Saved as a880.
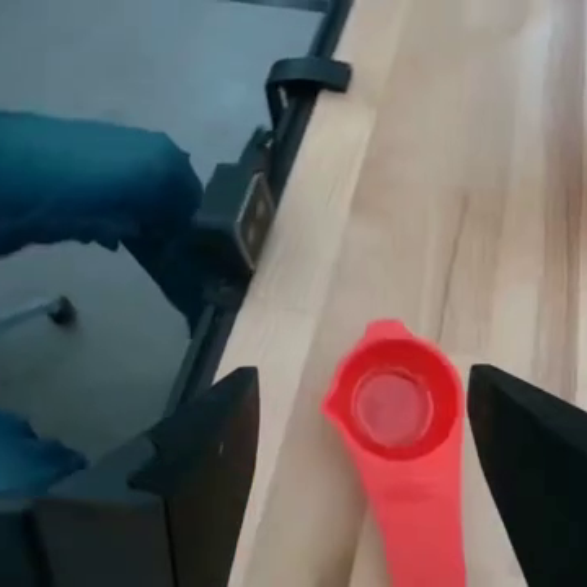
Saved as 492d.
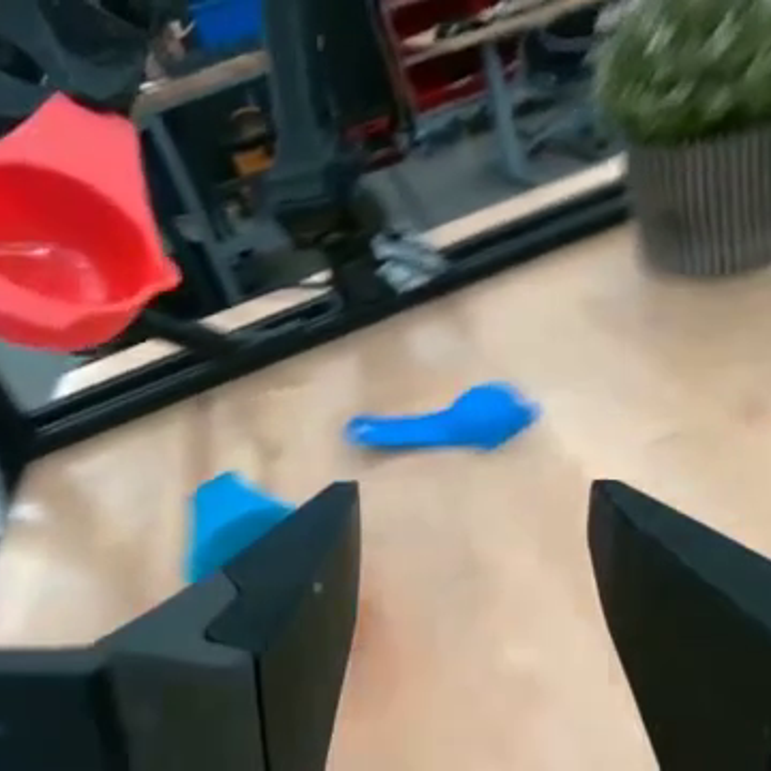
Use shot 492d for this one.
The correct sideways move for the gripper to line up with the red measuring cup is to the left.
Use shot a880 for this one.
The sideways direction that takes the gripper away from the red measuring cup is left.
